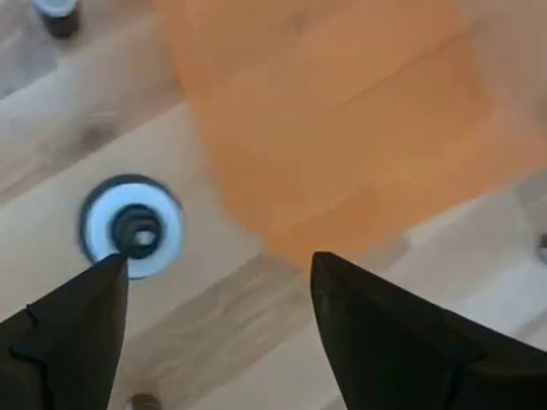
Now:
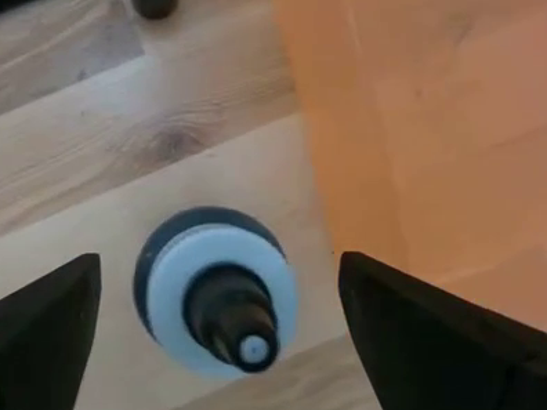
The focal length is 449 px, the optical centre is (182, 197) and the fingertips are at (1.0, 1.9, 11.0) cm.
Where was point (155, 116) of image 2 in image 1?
[74, 117]
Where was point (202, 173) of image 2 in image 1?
[117, 156]
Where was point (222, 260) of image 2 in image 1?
[129, 205]
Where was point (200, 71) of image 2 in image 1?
[106, 76]
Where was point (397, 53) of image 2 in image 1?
[254, 46]
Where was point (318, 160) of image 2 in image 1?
[204, 136]
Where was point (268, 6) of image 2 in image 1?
[152, 19]
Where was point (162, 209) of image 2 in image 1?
[88, 187]
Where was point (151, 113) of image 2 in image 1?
[70, 115]
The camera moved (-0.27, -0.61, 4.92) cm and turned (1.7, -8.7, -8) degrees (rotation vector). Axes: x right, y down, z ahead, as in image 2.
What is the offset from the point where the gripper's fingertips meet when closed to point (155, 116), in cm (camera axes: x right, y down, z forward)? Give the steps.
Same point in image 1: (74, 117)
Lens distortion: small
Without the rotation = (74, 117) rotated by (-1.7, 8.7, 8) degrees = (155, 123)
Shift in y = 123 − 116 = 7 px, too small to triangulate
Estimated depth ≈ 17.4 cm
Right of the camera = (x − centre x) × depth / focal length = (155 − 182) × 17.4 / 449 = -1.0 cm
Down from the camera = (y − centre y) × depth / focal length = (116 − 197) × 17.4 / 449 = -3.1 cm
From the fingertips = (right, down, depth) − fingertips = (-1.0, -3.1, 17.4) − (1.0, 1.9, 11.0) = (-2.0, -5.0, 6.4) cm
Is that point where the fingertips would close? no
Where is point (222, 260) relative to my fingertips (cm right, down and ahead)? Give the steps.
Same point in image 1: (129, 205)
Lens distortion: small
Without the rotation = (129, 205) rotated by (-1.7, 8.7, 8) degrees = (196, 216)
Shift in y = 216 − 260 = -44 px
Pixels from centre = 216 − 197 = 19 px
Depth = (focal length × move down − pixels from centre × move ahead) / shift = (449 × (-0.61) − 19 × 4.92) / (-44) = (-273.89 − 93.48) / (-44) = -367.37 / (-44) = 8.3 cm
Right of the camera = (x − centre x) × depth / focal length = (222 − 182) × 8.3 / 449 = 0.7 cm
Down from the camera = (y − centre y) × depth / focal length = (260 − 197) × 8.3 / 449 = 1.2 cm
From the fingertips = (right, down, depth) − fingertips = (0.7, 1.2, 8.3) − (1.0, 1.9, 11.0) = (-0.3, -0.7, -2.7) cm
Is that point where the fingertips would close? maybe
